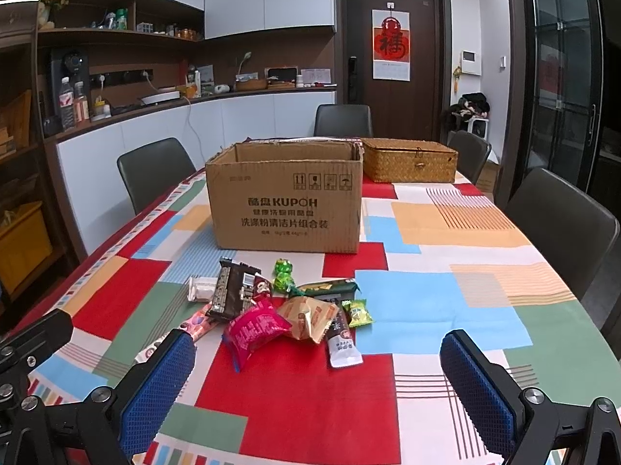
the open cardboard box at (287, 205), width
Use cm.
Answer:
23 centimeters.
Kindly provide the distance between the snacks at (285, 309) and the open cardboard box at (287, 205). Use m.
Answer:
0.17 meters.
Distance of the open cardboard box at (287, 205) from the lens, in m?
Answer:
0.43 meters.
